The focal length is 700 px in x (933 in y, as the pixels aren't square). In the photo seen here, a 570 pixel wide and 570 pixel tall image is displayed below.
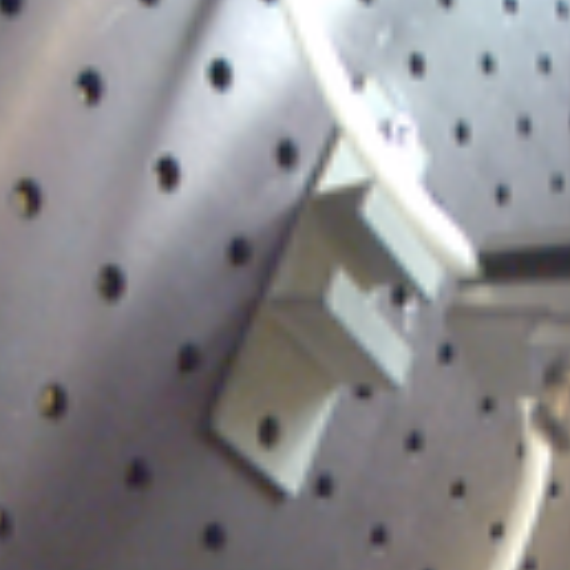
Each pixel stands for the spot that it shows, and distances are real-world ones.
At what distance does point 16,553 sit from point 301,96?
114mm

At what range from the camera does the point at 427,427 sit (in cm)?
21.1

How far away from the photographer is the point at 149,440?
162mm

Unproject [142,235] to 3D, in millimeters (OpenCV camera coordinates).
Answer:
(-34, -9, 162)

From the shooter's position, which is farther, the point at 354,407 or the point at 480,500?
the point at 480,500

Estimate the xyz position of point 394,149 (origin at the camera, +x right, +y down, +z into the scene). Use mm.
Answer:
(31, -29, 194)

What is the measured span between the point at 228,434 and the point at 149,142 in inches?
2.23

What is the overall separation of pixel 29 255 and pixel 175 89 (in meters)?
0.047

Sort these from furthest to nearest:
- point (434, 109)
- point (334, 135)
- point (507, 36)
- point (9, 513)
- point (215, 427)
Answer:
1. point (507, 36)
2. point (434, 109)
3. point (334, 135)
4. point (215, 427)
5. point (9, 513)

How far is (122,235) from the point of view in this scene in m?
0.159

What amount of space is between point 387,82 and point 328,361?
68 mm

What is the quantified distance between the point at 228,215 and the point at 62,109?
0.046m

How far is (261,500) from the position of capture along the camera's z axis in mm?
179

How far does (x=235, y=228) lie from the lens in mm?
175

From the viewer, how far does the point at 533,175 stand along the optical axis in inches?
9.53

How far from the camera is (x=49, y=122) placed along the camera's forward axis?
5.90 inches

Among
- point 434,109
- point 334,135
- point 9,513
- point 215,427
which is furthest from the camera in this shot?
point 434,109

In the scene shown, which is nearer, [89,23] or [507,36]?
[89,23]

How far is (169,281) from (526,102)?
0.481 feet

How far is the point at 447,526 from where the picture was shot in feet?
0.709

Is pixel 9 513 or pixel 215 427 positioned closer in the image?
pixel 9 513

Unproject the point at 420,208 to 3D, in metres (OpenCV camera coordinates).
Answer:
(0.027, -0.011, 0.137)

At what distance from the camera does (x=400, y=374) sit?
0.552 feet
